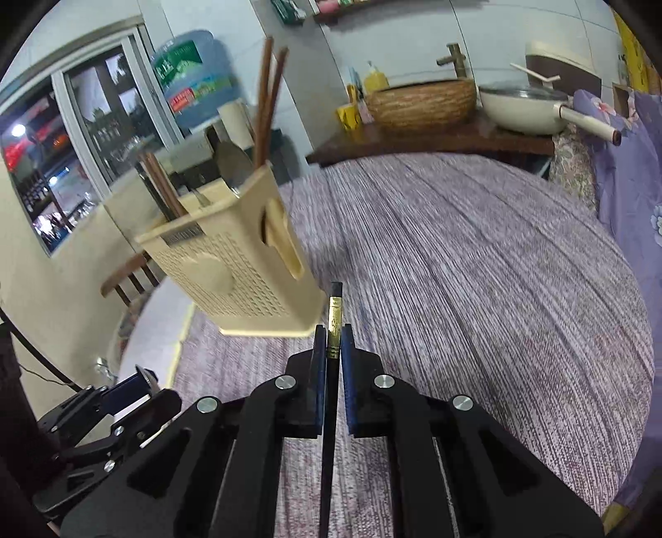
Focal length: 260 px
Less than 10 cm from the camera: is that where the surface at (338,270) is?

No.

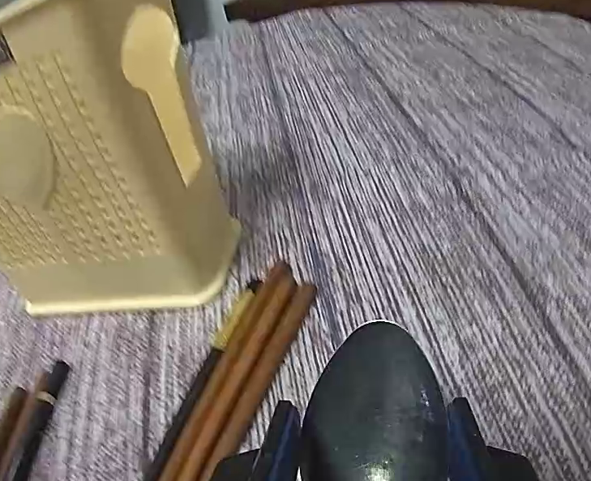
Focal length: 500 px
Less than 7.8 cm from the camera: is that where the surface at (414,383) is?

No.

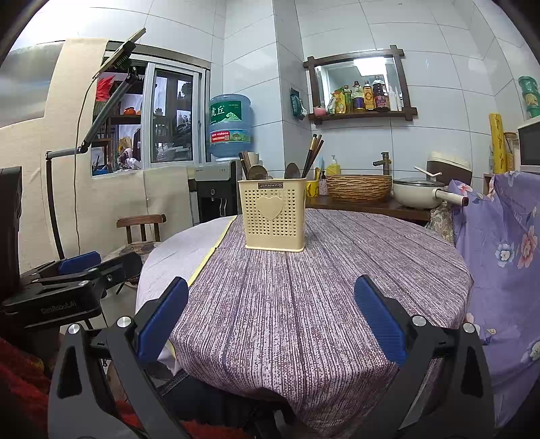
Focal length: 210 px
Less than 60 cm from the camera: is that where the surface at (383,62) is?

No.

